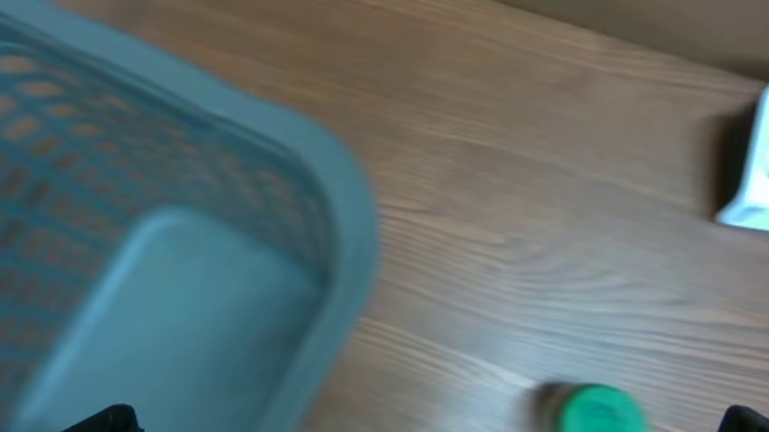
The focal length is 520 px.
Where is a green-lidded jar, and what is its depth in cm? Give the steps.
Location: (601, 429)
Endpoints: (555, 429), (647, 429)
Apparent size = 647 - 555 = 92 px
Real size ≈ 7.0 cm
Distance = focal length * real size / apparent size = 520 * 7.0 / 92 = 39.6 cm
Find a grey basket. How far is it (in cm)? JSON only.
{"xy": [135, 215], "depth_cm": 48.9}
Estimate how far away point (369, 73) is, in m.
0.563
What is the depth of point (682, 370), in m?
0.479
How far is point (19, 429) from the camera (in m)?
0.454
